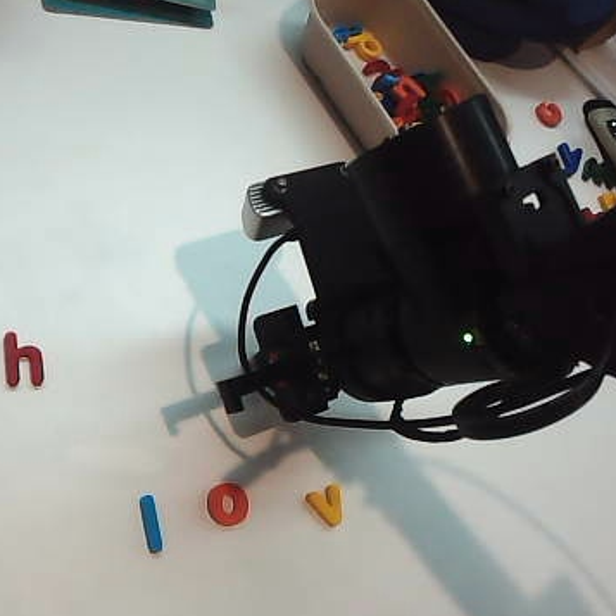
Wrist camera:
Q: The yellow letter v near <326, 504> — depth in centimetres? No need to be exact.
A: 48 cm
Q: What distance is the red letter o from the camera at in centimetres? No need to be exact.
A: 46 cm
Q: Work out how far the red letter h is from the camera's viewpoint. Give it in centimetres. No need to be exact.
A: 45 cm
